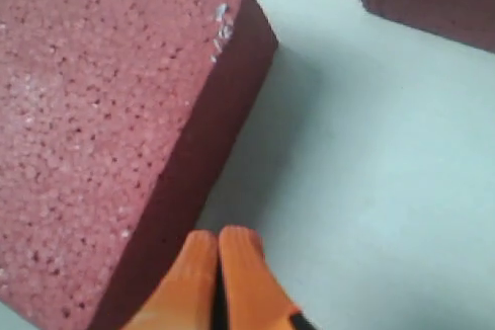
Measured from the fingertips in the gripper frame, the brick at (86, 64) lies 1.6 in left, 1.5 in up and 1.9 in forward.
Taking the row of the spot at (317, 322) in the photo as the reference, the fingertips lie above it.
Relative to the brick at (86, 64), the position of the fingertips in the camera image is lower.
